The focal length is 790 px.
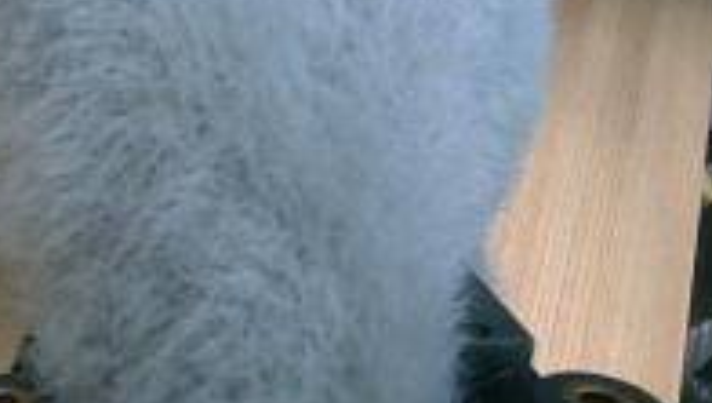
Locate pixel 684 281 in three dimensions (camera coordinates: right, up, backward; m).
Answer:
(0.085, -0.022, -0.228)

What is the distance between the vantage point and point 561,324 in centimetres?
19.2

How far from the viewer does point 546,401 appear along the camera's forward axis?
8.1 cm

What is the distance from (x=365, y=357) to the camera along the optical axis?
2.89 inches

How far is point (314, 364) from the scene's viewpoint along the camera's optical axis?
71mm

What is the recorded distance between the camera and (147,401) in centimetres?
6.7

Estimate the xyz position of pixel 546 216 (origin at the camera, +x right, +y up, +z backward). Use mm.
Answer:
(45, -4, -203)

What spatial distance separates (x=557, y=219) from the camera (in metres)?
0.206

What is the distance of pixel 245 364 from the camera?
0.069 meters

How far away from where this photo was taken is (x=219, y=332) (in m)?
0.069

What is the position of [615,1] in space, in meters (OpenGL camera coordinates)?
(0.075, 0.058, -0.261)

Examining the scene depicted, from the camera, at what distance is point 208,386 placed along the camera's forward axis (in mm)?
67
